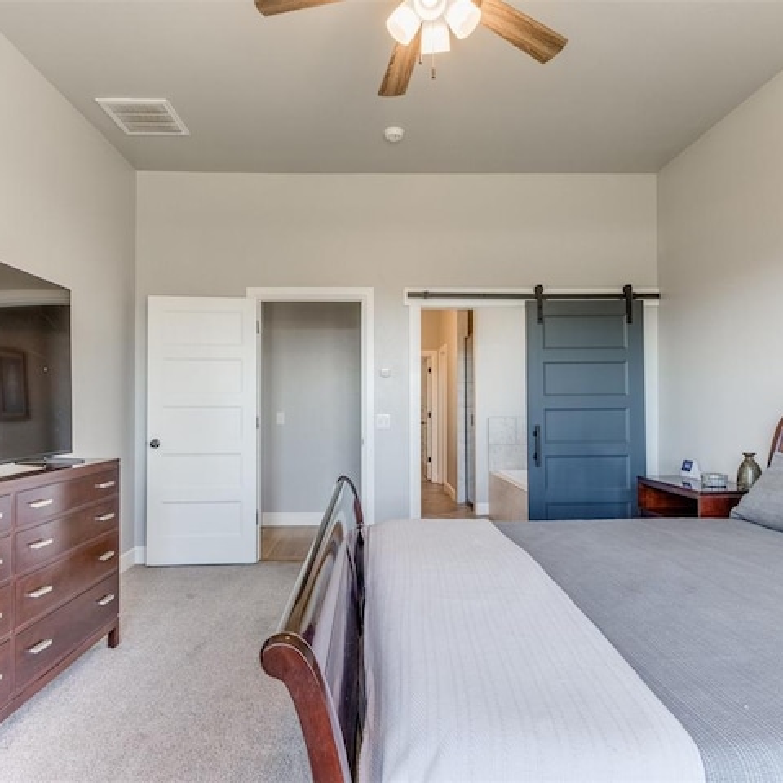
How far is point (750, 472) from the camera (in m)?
2.938
